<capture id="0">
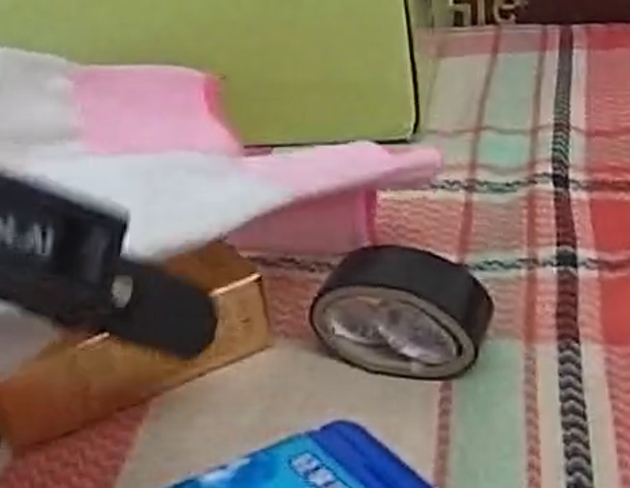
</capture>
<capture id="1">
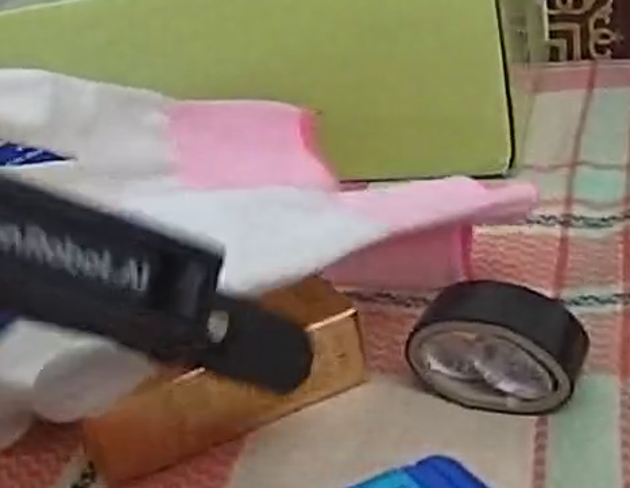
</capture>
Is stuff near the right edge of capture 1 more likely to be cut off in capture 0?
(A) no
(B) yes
(A)
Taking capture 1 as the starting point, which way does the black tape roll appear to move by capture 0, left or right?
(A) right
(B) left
(B)
